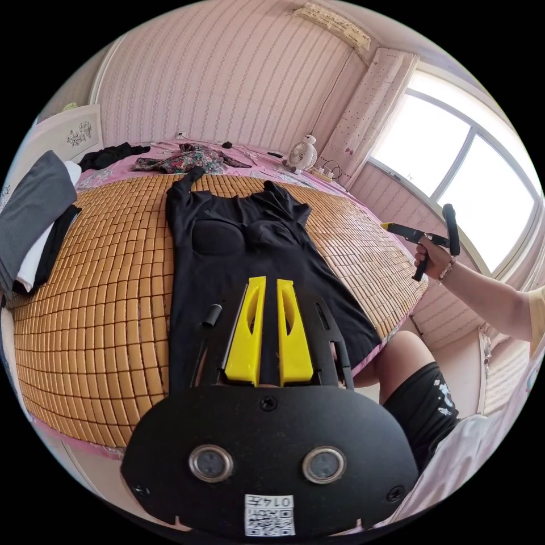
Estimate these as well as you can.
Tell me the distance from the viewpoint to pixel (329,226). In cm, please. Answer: 75.0 cm.
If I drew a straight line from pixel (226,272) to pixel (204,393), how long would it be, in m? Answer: 0.337 m.
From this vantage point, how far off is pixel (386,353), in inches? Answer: 17.6 in.
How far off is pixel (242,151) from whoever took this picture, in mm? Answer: 1296 mm.
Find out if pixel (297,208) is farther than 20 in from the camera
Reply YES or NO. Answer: YES.
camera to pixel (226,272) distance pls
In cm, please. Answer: 36.7 cm.
